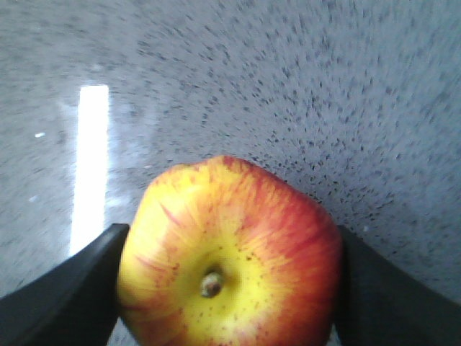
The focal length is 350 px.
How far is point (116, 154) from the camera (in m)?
0.206
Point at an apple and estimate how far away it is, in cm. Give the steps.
Location: (231, 256)
Opposite edges: (123, 250), (341, 250)
Size in pixels = 341 - 123 = 218 px
Real size ≈ 6.2 cm
Depth = focal length × real size / size in pixels = 350 × 6.2 / 218 = 10.0 cm
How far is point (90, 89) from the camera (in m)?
0.210
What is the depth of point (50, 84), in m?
0.213
